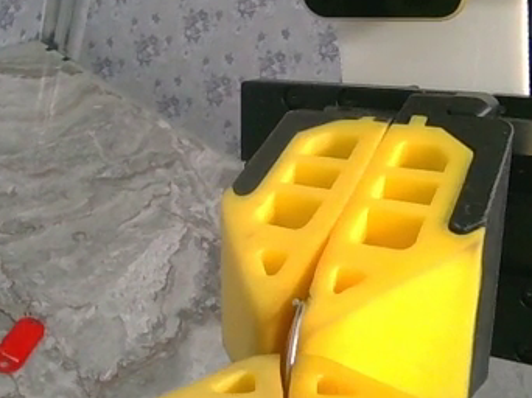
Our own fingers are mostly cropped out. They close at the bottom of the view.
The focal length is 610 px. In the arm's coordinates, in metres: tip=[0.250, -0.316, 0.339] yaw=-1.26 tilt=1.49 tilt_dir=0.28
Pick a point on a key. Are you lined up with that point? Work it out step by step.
Key: at (17, 344)
Going straight down, the gripper lands at: (283, 393)
Error right in the picture ≈ -0.093 m
Error up in the picture ≈ 0.245 m
Picture right, in the arm's axes = (cos(yaw), sin(yaw)) = (cos(-1.26), sin(-1.26)) = (0.306, -0.952)
Picture up, in the arm's axes = (-sin(yaw), cos(yaw)) = (0.952, 0.306)
Move = error right × picture right + error up × picture up = -0.093 × (0.306, -0.952) + 0.245 × (0.952, 0.306) = (0.205, 0.164) m
Goal = tip + move = (0.250, -0.316) + (0.205, 0.164) = (0.455, -0.152) m
Length of the move = √(0.205² + 0.164²) = 0.263 m
Lined up (within 0.02 m)? 0.263 ≥ 0.02, so no
